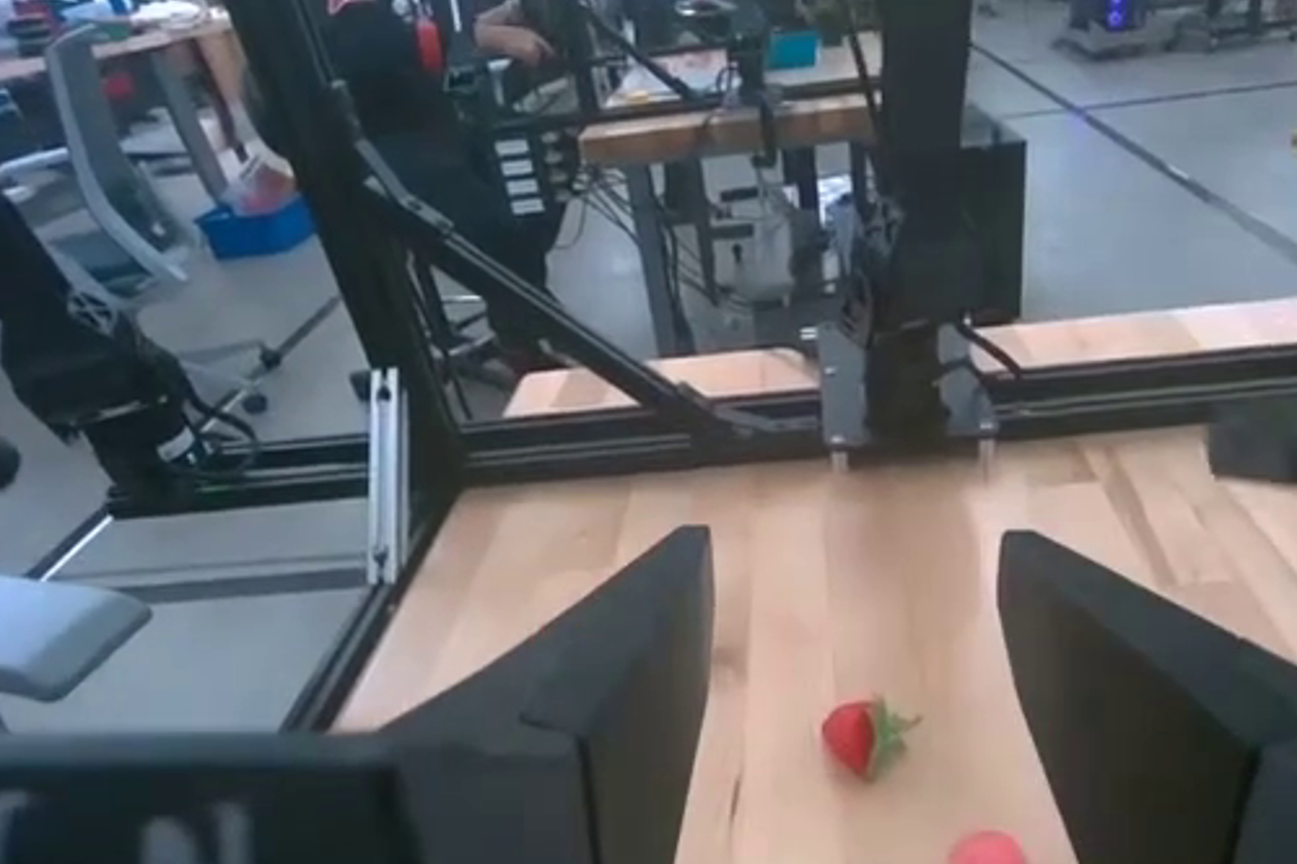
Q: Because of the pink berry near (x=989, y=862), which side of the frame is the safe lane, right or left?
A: left
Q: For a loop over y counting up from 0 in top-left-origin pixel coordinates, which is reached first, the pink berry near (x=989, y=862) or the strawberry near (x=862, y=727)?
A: the strawberry
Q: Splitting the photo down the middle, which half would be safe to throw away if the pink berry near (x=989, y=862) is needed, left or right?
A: left
